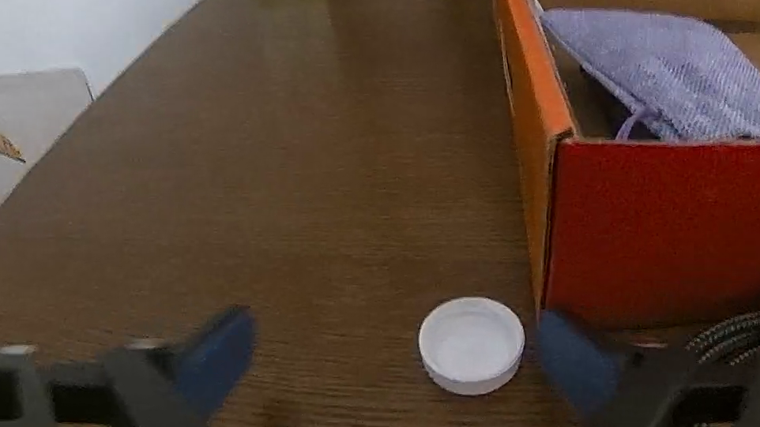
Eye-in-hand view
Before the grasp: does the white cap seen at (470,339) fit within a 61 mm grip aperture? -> Yes.
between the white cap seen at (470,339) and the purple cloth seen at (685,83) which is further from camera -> That would be the purple cloth.
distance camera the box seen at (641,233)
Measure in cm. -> 14.0 cm or so.
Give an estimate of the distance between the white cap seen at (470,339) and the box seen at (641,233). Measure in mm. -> The distance is about 57 mm.
